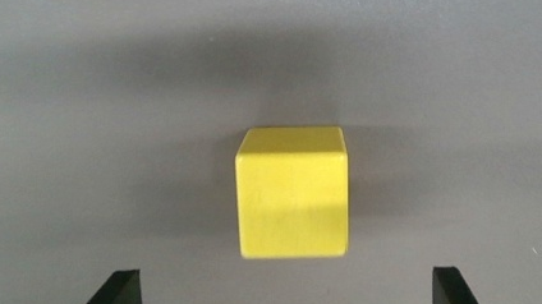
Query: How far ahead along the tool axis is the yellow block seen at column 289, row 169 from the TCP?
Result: 5.3 centimetres forward.
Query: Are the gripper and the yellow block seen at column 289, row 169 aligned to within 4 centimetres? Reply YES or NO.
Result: YES
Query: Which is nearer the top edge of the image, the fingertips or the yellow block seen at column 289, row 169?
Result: The yellow block seen at column 289, row 169.
